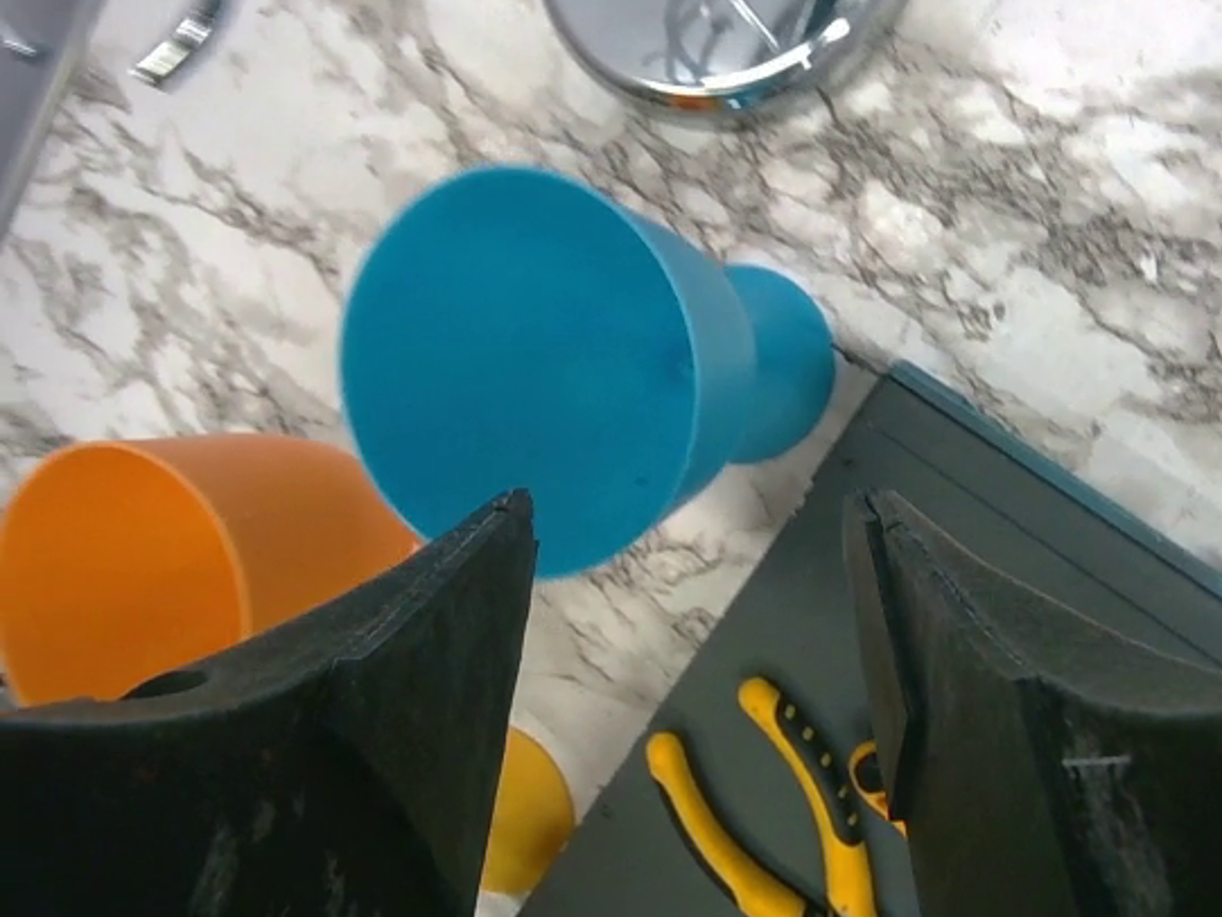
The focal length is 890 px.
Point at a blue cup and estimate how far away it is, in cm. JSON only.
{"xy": [550, 346], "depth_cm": 23.0}
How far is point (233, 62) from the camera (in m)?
0.399
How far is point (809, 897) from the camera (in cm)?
29.0
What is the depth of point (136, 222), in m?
0.420
